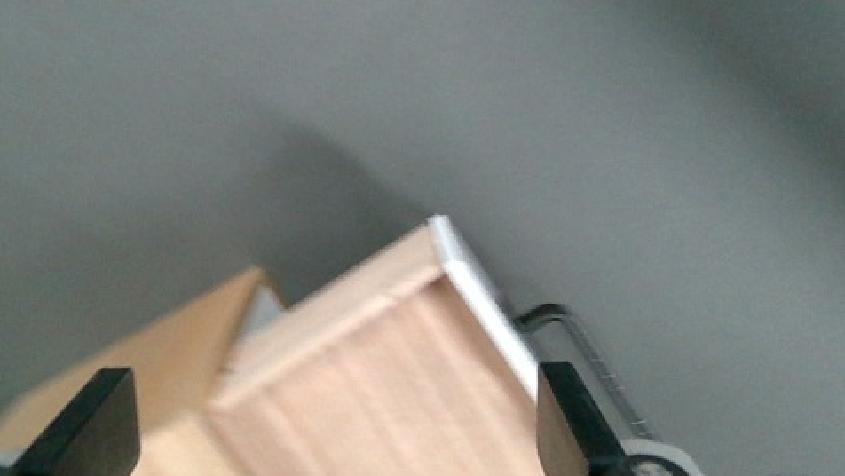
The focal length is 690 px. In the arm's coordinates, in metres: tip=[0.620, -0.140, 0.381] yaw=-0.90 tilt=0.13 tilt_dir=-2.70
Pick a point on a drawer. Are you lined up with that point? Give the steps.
Drawer: at (380, 398)
Going straight down, the gripper lands at: (385, 121)
Gap right in the picture ≈ -0.003 m
Gap up in the picture ≈ -0.169 m
Picture right, in the arm's axes = (cos(yaw), sin(yaw)) = (cos(-0.90), sin(-0.90)) = (0.622, -0.783)
Picture up, in the arm's axes = (-sin(yaw), cos(yaw)) = (0.783, 0.622)
Move = gap right × picture right + gap up × picture up = -0.003 × (0.622, -0.783) + (-0.169) × (0.783, 0.622) = (-0.134, -0.103) m
Goal = tip + move = (0.620, -0.140) + (-0.134, -0.103) = (0.486, -0.243) m
Length of the move = √((-0.134)² + (-0.103)²) = 0.169 m
Lined up (within 0.02 m)? 0.169 ≥ 0.02, so no
